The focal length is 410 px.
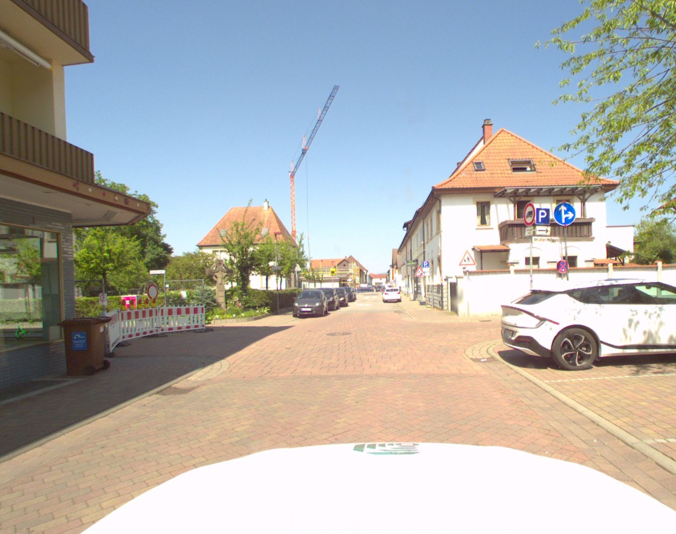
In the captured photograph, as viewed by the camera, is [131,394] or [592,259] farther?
[592,259]

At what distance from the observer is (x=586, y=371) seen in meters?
6.23

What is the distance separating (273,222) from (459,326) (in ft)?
163

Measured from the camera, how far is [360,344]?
1066 centimetres

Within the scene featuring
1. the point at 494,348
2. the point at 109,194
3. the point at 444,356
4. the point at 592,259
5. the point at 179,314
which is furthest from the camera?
the point at 592,259

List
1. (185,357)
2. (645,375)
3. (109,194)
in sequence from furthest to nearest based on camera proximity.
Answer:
(185,357) > (109,194) > (645,375)

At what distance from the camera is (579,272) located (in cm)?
1753

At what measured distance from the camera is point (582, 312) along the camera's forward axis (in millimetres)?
6584

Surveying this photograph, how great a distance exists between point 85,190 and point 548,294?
806 cm

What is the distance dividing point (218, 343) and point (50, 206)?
5494 mm

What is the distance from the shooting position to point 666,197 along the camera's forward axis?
7764 mm

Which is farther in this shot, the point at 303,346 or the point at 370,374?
the point at 303,346

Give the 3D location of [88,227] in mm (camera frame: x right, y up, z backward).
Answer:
(-5864, 892, -10495)

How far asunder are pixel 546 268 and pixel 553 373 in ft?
51.8

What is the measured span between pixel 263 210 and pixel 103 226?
53.1 m

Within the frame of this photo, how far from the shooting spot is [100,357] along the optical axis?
8.21m

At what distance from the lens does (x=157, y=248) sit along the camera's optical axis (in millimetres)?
68292

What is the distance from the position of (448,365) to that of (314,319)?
13161 millimetres

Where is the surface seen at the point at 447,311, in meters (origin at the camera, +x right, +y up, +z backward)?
(5.87, -2.33, -20.81)

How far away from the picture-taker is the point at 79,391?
6.76m

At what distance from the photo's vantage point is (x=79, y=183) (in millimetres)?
7046

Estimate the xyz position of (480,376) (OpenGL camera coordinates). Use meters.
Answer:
(2.44, -1.84, -6.54)
